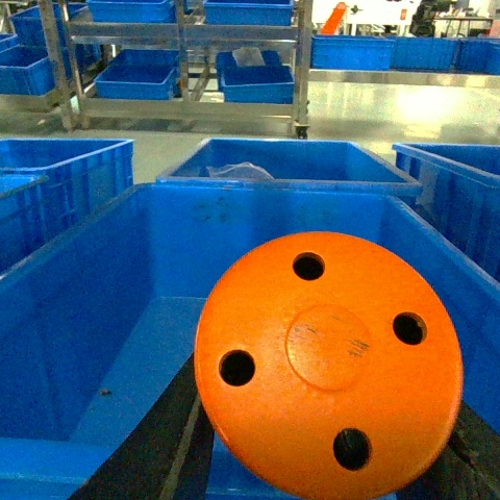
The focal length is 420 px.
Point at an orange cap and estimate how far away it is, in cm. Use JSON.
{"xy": [328, 359], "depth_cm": 6.5}
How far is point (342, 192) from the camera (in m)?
0.51
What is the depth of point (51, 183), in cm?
59.4
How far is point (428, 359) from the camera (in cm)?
6.6
